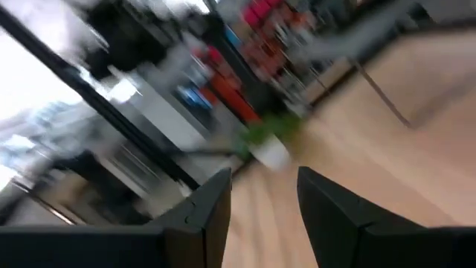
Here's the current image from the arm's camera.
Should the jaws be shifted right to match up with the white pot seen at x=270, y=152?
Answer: Yes
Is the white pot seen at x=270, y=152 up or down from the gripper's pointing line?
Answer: Down
